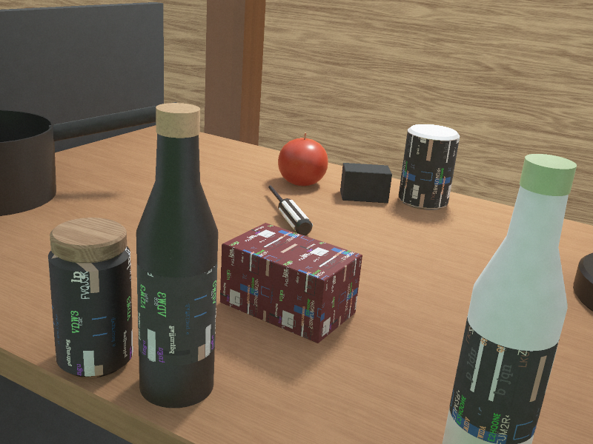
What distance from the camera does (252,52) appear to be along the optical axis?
8.864ft

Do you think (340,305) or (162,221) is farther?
(340,305)

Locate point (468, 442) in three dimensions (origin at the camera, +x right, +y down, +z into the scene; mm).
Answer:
(119, 153, 460)

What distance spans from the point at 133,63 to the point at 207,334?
812 millimetres

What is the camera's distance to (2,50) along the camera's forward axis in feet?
3.154

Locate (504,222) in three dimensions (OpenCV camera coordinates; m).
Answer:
(0.294, 0.001, 0.941)

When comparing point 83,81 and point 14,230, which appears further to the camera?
point 83,81

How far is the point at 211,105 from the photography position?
2802 mm

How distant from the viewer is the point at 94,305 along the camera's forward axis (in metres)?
0.517

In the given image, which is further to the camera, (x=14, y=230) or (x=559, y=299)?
(x=14, y=230)

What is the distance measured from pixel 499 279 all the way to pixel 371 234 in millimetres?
448

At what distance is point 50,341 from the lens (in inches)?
23.29

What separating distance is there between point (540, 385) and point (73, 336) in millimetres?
348

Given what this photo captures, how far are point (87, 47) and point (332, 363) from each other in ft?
2.470

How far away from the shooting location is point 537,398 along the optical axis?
441 mm

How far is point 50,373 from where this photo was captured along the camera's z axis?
1.807 ft

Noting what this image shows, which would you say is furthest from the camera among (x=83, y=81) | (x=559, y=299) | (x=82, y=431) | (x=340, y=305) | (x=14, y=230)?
(x=82, y=431)

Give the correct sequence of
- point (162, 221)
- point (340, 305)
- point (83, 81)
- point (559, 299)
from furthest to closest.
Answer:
1. point (83, 81)
2. point (340, 305)
3. point (162, 221)
4. point (559, 299)

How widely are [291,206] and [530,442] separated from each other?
47.7 centimetres

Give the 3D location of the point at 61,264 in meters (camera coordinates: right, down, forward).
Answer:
(-0.179, 0.032, 0.507)

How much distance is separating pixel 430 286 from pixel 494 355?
0.317 metres

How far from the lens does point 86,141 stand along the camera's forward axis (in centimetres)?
114.7

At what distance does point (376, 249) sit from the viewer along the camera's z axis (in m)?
0.826
